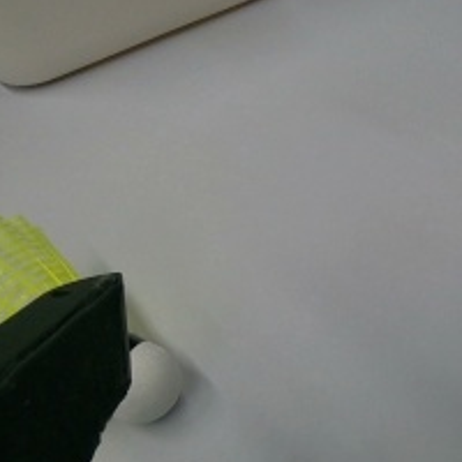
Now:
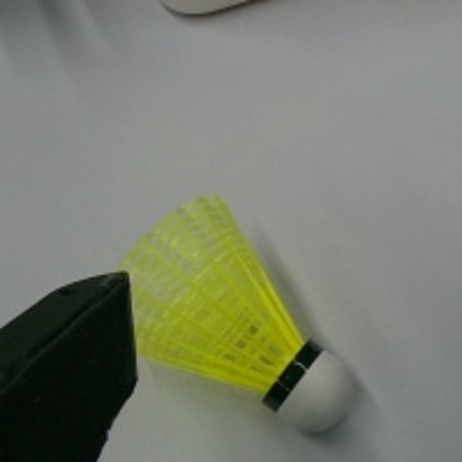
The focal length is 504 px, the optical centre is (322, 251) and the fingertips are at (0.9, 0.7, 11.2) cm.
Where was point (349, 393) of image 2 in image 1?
[180, 378]
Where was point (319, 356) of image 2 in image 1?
[139, 346]
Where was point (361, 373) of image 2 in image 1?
[197, 361]
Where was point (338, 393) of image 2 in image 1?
[163, 378]
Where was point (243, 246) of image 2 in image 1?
[52, 257]
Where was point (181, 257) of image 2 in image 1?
out of view
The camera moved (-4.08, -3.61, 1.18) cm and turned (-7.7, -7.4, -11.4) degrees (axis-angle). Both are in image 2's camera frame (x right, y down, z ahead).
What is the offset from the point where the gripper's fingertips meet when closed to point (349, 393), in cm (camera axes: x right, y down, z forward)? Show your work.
Same point in image 1: (180, 378)
Lens distortion: small
Corrected for the turn = (180, 378) rotated by (7.7, 7.4, 11.4) degrees = (236, 283)
Parallax in x = 236 - 349 = -113 px
Pixels from centre = 236 - 322 = -86 px
Depth = (focal length * move right - pixels from centre * move ahead) / parallax = (504 * (-4.08) - (-86) * 1.18) / (-113) = (-2056.32 - (-101.48)) / (-113) = -1954.84 / (-113) = 17.3 cm
Right of the camera = (x - centre x) * depth / focal length = (349 - 322) * 17.3 / 504 = 0.9 cm
Down from the camera = (y - centre y) * depth / focal length = (393 - 251) * 17.3 / 504 = 4.9 cm
Offset = (right, down, depth) - fingertips = (0.9, 4.9, 17.3) - (0.9, 0.7, 11.2) = (0.0, 4.2, 6.1) cm
Is that point where the fingertips would close? no
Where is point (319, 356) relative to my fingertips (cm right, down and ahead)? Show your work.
Same point in image 1: (139, 346)
Lens distortion: small
Corrected for the turn = (139, 346) rotated by (7.7, 7.4, 11.4) degrees = (203, 246)
Parallax in x = 203 - 319 = -116 px
Pixels from centre = 203 - 322 = -119 px
Depth = (focal length * move right - pixels from centre * move ahead) / parallax = (504 * (-4.08) - (-119) * 1.18) / (-116) = (-2056.32 - (-140.42)) / (-116) = -1915.9 / (-116) = 16.5 cm
Right of the camera = (x - centre x) * depth / focal length = (319 - 322) * 16.5 / 504 = -0.1 cm
Down from the camera = (y - centre y) * depth / focal length = (356 - 251) * 16.5 / 504 = 3.4 cm
Offset = (right, down, depth) - fingertips = (-0.1, 3.4, 16.5) - (0.9, 0.7, 11.2) = (-1.0, 2.7, 5.3) cm
Is that point where the fingertips would close? no
